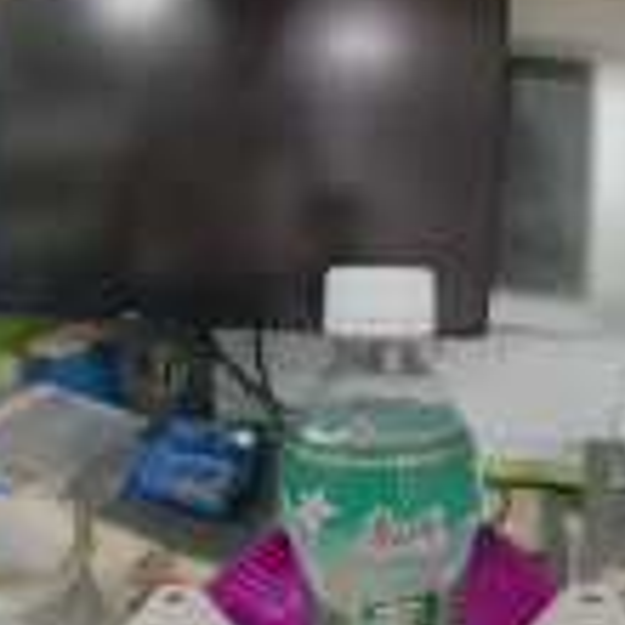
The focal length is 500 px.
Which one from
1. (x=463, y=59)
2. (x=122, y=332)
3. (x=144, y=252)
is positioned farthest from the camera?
(x=122, y=332)

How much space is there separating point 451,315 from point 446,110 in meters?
0.15

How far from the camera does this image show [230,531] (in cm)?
34.5

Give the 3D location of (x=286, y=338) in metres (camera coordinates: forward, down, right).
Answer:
(0.474, 0.024, -0.025)

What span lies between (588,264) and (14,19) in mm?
575

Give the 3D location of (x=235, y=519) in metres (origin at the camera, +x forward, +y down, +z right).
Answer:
(0.359, 0.159, -0.063)

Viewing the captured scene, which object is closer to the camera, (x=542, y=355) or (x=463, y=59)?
(x=463, y=59)

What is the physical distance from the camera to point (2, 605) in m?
0.15

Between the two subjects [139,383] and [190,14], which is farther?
[139,383]

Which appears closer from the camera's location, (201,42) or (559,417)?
(201,42)

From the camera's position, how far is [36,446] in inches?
13.86

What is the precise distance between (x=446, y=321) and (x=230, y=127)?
0.716 feet

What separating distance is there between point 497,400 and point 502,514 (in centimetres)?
10.1

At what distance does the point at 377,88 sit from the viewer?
33.4cm

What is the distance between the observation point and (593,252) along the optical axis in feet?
1.25

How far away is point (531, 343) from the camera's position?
389 millimetres

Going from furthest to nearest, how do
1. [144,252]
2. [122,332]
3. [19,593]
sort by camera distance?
[122,332], [144,252], [19,593]

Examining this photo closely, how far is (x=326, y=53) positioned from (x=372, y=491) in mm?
326

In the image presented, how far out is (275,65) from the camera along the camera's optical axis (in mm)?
335

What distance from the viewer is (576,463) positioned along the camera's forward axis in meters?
0.39

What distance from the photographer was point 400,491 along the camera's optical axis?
9.5 centimetres

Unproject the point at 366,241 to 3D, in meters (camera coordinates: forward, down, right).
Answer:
(0.361, -0.052, 0.039)

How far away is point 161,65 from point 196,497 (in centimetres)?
32.8
